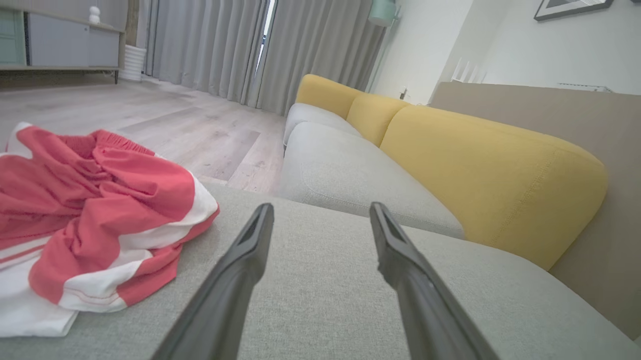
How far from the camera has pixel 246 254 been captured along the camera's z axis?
0.076 meters

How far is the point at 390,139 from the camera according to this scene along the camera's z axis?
1.573m

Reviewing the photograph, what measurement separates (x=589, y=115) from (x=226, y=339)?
1249 mm

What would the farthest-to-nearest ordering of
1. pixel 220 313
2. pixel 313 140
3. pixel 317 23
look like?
1. pixel 317 23
2. pixel 313 140
3. pixel 220 313

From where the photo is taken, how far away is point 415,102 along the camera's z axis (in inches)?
79.73

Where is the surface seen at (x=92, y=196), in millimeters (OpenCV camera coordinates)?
(-208, 5, 215)

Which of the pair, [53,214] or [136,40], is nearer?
[53,214]

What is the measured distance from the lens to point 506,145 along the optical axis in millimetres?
768

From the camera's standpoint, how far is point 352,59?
133.75 inches

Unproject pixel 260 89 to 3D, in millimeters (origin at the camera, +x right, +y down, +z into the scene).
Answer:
(-845, -1432, 3417)

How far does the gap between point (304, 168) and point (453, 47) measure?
64.06 inches

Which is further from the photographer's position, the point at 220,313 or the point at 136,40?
the point at 136,40

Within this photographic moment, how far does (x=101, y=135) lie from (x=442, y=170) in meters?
1.059

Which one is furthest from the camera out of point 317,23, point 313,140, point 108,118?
point 317,23

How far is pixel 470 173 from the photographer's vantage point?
856mm

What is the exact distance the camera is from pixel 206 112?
2.374 meters

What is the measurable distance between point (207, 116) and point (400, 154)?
1.821m

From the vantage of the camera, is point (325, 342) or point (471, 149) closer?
point (325, 342)

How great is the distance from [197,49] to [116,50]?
3.850 ft

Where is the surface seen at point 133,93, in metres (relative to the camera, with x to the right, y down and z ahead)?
(-1.722, -0.904, 2.193)

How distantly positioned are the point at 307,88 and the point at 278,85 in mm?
952

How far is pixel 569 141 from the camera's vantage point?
33.58 inches

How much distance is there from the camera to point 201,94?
3149 mm
